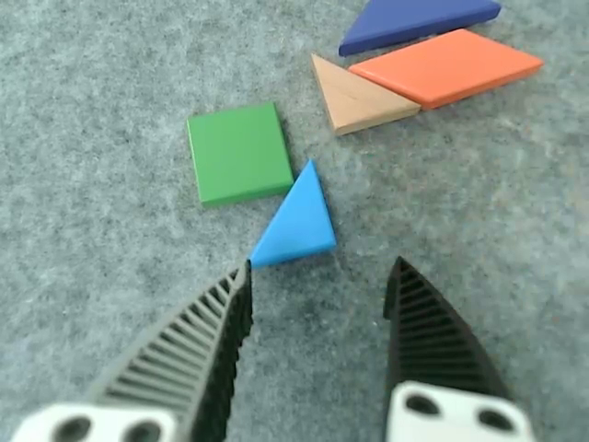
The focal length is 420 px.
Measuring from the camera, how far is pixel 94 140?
0.148m

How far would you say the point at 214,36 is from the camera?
160 millimetres

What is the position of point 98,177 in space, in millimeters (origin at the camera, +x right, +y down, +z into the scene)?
(-64, -13, 144)

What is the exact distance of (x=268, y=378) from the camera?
0.132 metres

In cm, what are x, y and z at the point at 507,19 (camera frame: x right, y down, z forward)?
(9.0, -7.9, 16.9)

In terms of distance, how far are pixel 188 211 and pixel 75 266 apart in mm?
40

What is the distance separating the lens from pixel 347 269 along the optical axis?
0.141m

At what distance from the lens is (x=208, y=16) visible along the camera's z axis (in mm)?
162

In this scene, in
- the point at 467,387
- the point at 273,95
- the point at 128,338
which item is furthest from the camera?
the point at 273,95

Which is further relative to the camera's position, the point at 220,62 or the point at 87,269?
the point at 220,62

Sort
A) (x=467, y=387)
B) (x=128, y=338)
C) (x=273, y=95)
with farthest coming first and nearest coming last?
(x=273, y=95) → (x=128, y=338) → (x=467, y=387)

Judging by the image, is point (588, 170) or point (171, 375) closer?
point (171, 375)

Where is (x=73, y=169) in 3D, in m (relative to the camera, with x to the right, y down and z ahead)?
(-0.073, -0.016, 0.144)

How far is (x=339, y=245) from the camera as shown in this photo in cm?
14.2

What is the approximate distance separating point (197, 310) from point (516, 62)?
14.0 centimetres

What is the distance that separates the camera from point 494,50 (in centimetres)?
15.4

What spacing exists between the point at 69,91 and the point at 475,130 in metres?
0.149

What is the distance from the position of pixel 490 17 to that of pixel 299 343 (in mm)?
144

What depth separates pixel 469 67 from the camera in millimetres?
152

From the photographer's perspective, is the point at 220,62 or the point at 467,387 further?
the point at 220,62

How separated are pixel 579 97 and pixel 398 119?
7.5 centimetres

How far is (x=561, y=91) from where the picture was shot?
0.536 feet

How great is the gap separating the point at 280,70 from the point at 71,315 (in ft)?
0.364
